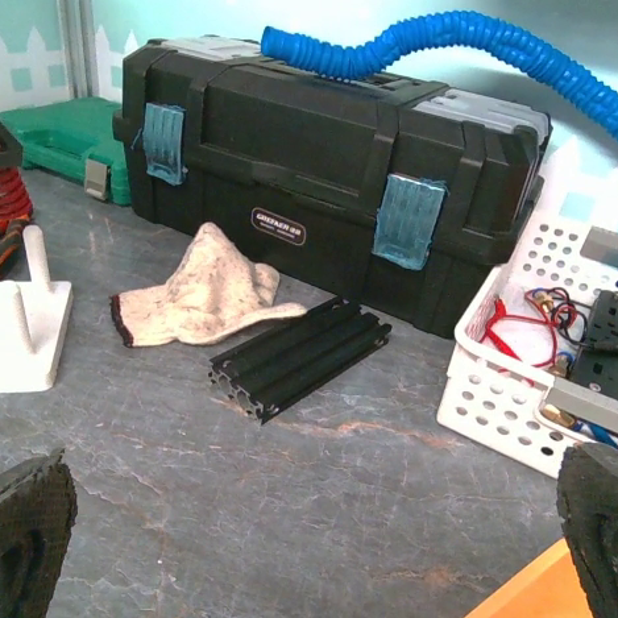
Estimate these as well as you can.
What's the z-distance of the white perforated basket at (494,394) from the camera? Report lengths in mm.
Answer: 326 millimeters
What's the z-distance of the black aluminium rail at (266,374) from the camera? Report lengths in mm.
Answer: 359 millimeters
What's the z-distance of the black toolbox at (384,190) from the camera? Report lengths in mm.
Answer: 403 millimeters
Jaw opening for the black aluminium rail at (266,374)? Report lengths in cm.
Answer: 5.7 centimeters
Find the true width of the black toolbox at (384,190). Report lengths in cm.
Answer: 17.9 centimeters
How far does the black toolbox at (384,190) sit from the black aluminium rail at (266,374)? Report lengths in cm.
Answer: 17.1 centimeters
